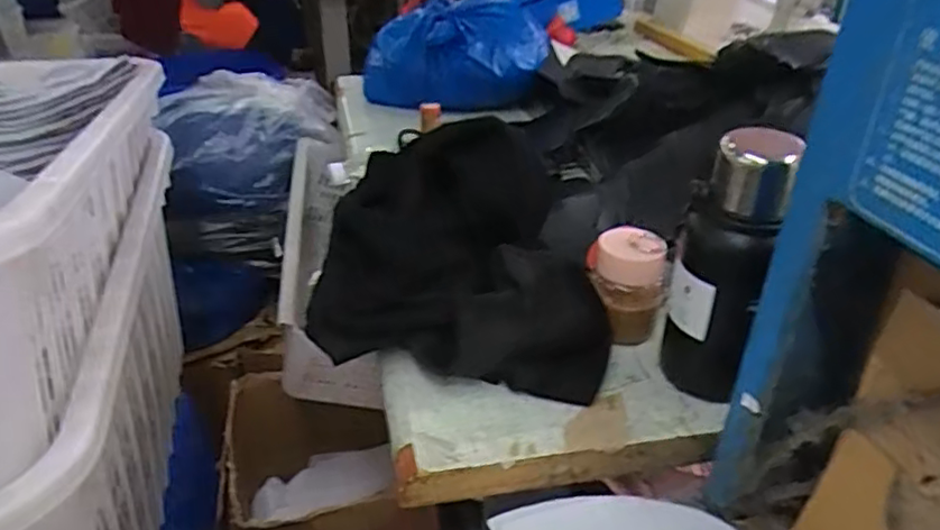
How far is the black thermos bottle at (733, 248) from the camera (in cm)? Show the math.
Endpoints: (764, 127), (682, 392)
Real size ~ 24.7 cm
Size in the image = sqrt((764 - 682)**2 + (392 - 127)**2) = 277 px
Focal length ~ 690 px
Depth = focal length * real size / size in the image = 690 * 24.7 / 277 = 61.5 cm
